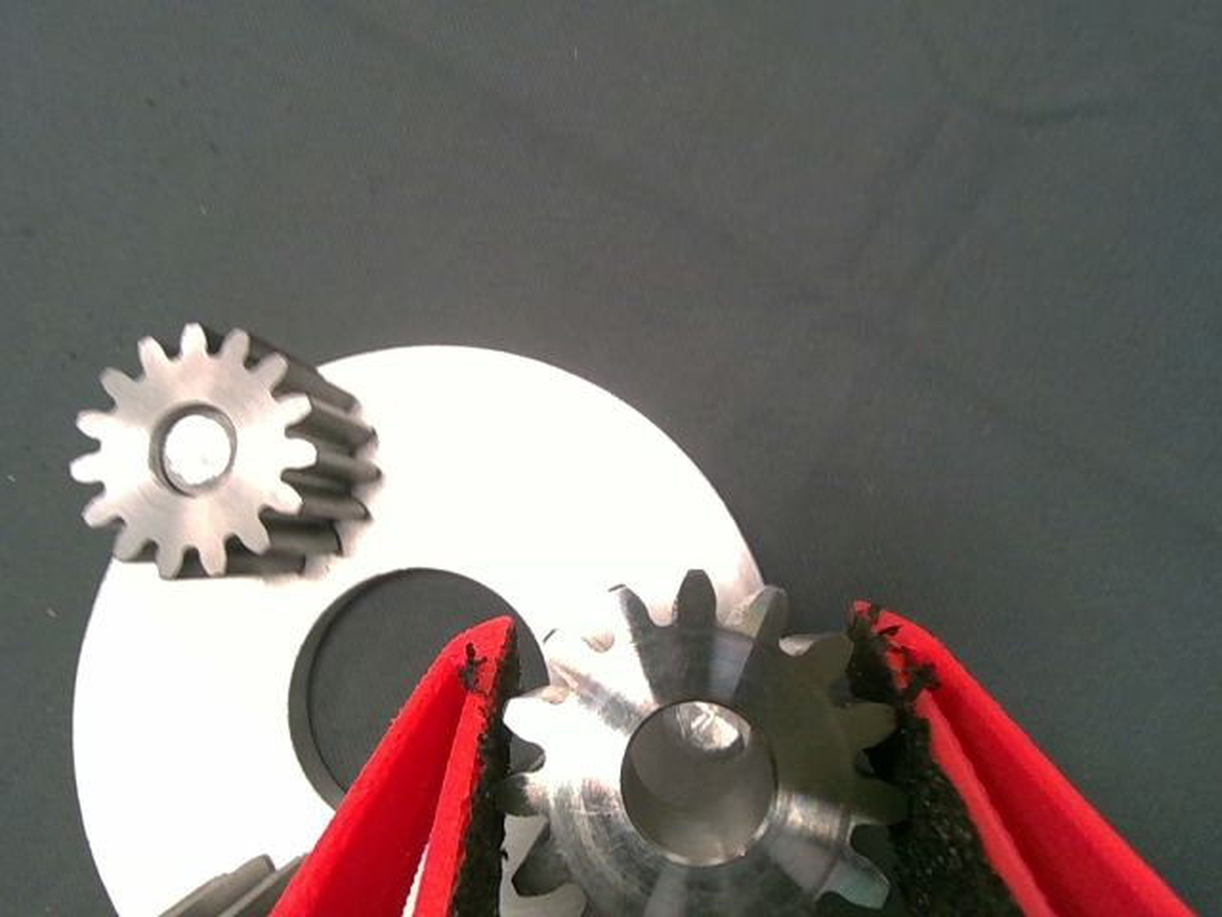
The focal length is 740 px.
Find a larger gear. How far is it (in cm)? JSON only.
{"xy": [697, 788], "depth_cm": 7.5}
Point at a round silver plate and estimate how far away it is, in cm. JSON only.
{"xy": [527, 486], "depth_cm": 14.6}
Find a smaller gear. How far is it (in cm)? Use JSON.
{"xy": [226, 463], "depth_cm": 12.3}
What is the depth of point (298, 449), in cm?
12.1
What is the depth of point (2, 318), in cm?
16.5
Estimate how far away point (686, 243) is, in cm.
16.1
